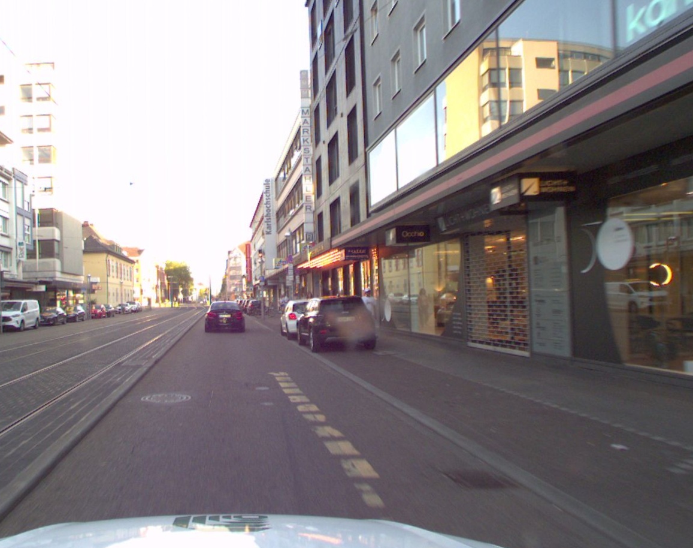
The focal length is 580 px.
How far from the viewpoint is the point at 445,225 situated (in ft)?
52.5

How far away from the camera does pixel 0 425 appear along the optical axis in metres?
6.06

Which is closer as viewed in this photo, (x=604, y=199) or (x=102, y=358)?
(x=604, y=199)

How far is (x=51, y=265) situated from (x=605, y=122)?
56.5 meters

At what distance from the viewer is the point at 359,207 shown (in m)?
28.6

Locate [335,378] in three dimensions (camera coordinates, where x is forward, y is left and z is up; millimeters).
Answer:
(11406, 300, -1984)

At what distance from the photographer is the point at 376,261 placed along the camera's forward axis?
25041 mm

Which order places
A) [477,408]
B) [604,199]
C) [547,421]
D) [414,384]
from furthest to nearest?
1. [604,199]
2. [414,384]
3. [477,408]
4. [547,421]

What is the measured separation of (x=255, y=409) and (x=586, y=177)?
289 inches

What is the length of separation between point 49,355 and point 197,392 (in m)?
8.31

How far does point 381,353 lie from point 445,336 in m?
3.18

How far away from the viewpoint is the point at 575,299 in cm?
1198

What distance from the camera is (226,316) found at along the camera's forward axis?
83.8 ft

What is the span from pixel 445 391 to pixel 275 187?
58.2 meters

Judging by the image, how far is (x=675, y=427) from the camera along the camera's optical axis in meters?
6.95

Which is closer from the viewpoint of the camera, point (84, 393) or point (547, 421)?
point (547, 421)

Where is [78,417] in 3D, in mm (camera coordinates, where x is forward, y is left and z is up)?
(6627, 3312, -1758)

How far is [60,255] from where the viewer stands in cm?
5604

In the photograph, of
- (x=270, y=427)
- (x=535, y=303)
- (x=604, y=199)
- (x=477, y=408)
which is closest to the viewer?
(x=270, y=427)

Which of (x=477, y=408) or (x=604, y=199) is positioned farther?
(x=604, y=199)

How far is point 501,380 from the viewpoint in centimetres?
1059

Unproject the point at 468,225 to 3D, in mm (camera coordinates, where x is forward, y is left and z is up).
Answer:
(14887, -2697, 1132)

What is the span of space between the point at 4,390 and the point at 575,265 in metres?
10.4
